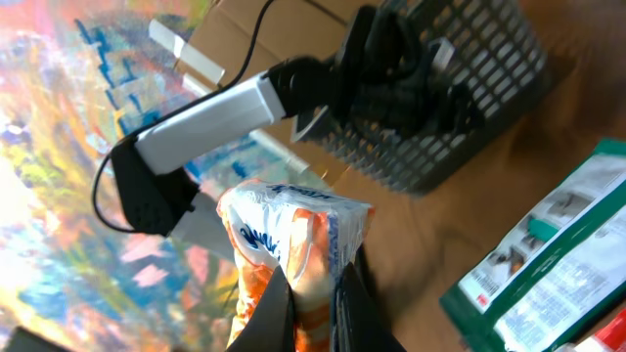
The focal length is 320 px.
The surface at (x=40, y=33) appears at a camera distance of 0.875m.
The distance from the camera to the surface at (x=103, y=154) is 1.035m.
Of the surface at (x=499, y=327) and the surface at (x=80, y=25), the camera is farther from the surface at (x=80, y=25).
